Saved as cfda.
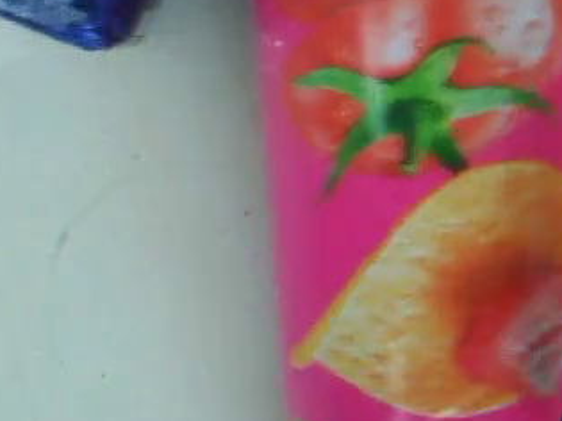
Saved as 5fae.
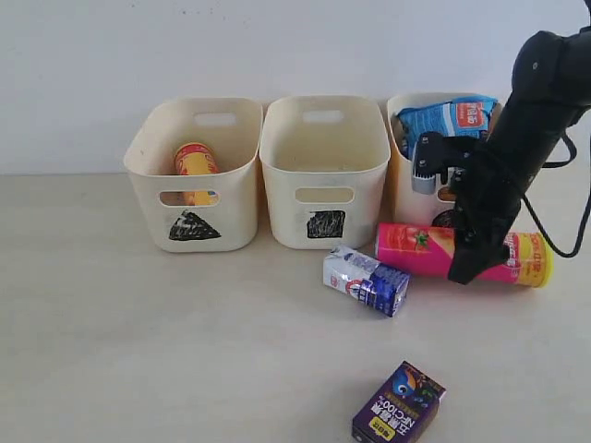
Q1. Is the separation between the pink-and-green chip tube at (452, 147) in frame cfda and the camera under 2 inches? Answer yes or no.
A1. no

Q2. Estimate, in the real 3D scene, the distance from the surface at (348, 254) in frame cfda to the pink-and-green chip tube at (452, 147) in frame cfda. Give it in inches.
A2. Somewhere around 1 inch.

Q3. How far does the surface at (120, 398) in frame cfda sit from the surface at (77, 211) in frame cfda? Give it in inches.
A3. Estimated: 2 inches.

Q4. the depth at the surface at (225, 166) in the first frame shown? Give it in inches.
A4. Close to 8 inches.

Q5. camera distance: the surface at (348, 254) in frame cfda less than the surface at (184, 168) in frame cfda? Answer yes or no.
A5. yes

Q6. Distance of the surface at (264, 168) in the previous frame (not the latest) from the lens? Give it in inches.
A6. The depth is 8 inches.

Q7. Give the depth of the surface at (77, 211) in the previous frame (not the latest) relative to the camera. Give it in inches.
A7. Looks like 8 inches.

